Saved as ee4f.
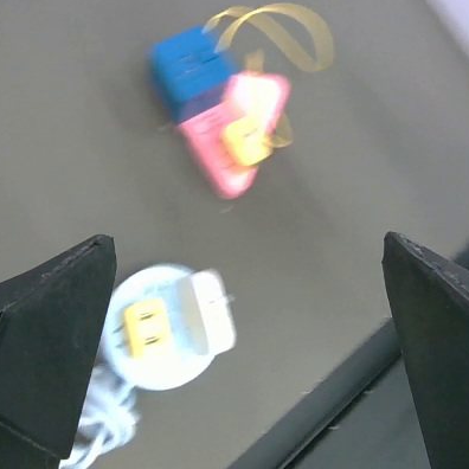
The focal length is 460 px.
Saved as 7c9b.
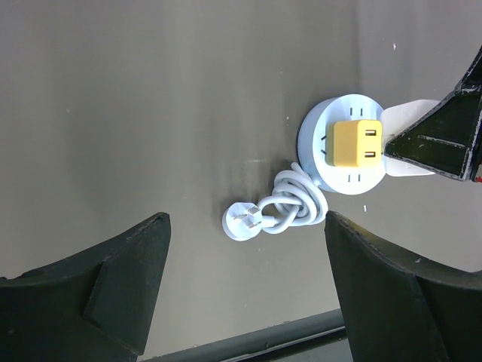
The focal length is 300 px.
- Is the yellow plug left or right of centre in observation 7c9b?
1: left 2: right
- 2
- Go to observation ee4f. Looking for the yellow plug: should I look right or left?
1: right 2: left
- 2
